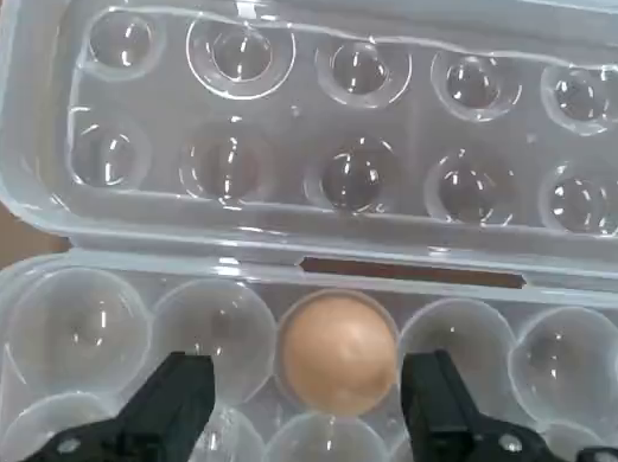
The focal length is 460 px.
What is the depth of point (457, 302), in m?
0.177
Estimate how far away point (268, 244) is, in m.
0.162
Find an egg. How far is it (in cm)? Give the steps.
Location: (338, 340)
Edges: (339, 292), (339, 415)
Size in the image = 415 - 292 = 123 px
Real size ~ 4.4 cm
Distance = focal length * real size / size in the image = 460 * 4.4 / 123 = 16.5 cm
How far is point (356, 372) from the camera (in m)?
0.159
